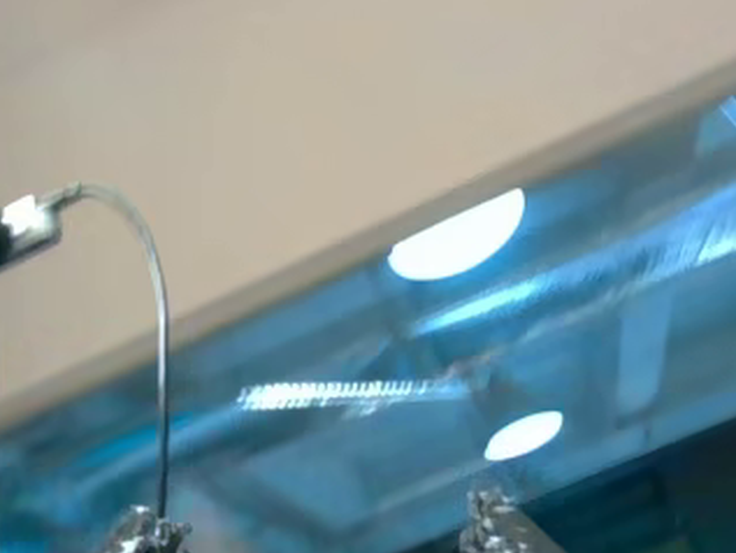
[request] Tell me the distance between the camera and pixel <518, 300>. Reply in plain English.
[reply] The camera's distance to pixel <518, 300> comes out to 5.7 feet.
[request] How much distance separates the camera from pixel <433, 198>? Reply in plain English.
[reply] From the lens, pixel <433, 198> is about 4.6 feet away.
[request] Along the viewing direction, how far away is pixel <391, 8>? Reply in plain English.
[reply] The camera is separated from pixel <391, 8> by 4.8 feet.
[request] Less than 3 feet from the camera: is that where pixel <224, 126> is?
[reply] no
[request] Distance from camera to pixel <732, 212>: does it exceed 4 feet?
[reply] yes
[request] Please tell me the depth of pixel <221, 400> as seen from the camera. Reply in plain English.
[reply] In this image, the depth of pixel <221, 400> is roughly 5.8 feet.
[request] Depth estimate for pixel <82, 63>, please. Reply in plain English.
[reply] The z-distance from the camera to pixel <82, 63> is 5.1 feet.
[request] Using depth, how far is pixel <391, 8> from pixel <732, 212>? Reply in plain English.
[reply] Measured in 3D, the distance from pixel <391, 8> to pixel <732, 212> is 2.8 feet.
